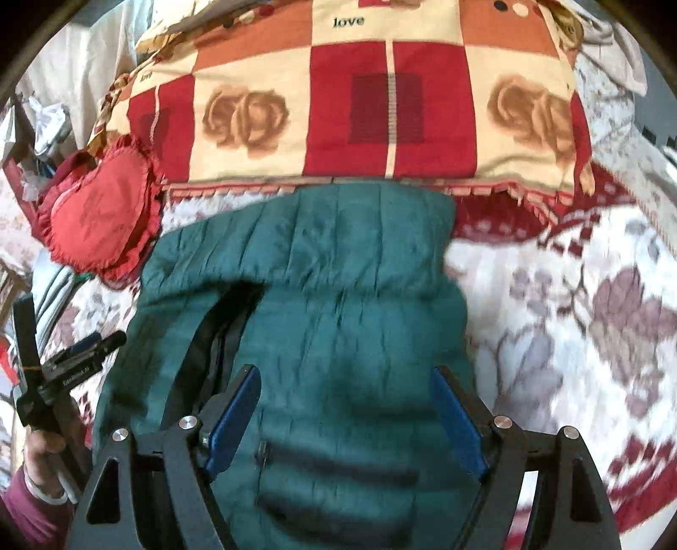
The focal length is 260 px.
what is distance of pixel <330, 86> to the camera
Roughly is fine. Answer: Roughly 33cm.
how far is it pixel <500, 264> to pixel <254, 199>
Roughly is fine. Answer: Somewhere around 42cm.
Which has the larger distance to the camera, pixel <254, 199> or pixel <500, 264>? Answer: Pixel <254, 199>, it's more distant.
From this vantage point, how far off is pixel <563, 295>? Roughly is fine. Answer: Close to 22cm.
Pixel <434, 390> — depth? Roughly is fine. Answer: It's about 10cm away.
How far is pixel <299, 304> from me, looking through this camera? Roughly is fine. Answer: Looks like 25cm.
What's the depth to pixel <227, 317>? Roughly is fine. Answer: Close to 25cm.
